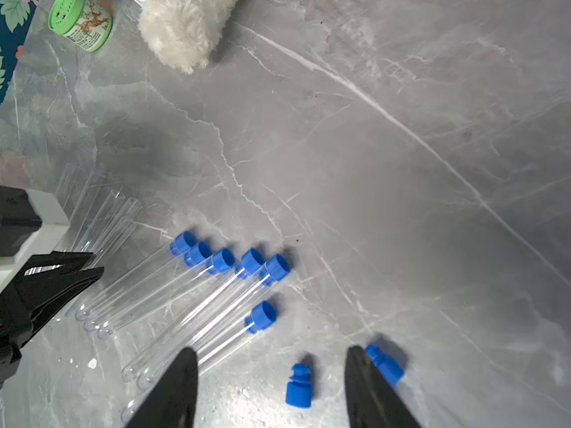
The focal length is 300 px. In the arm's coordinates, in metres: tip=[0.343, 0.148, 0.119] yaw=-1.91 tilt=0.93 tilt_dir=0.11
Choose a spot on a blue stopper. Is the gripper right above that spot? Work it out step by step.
Blue stopper: pixel (300, 387)
Going straight down, the gripper lands at: (350, 338)
Error right in the image ≈ -0.029 m
Error up in the image ≈ -0.026 m
Image right, in the arm's axes = (cos(yaw), sin(yaw)) = (cos(-1.91), sin(-1.91)) = (-0.333, -0.943)
Image up, in the arm's axes = (-sin(yaw), cos(yaw)) = (0.943, -0.333)
Move = error right × image right + error up × image up = -0.029 × (-0.333, -0.943) + (-0.026) × (0.943, -0.333) = (-0.015, 0.036) m
New position = tip + move = (0.343, 0.148) + (-0.015, 0.036) = (0.328, 0.184) m
Length of the move = √((-0.015)² + 0.036²) = 0.039 m
Lined up (within 0.02 m)? 0.039 ≥ 0.02, so no
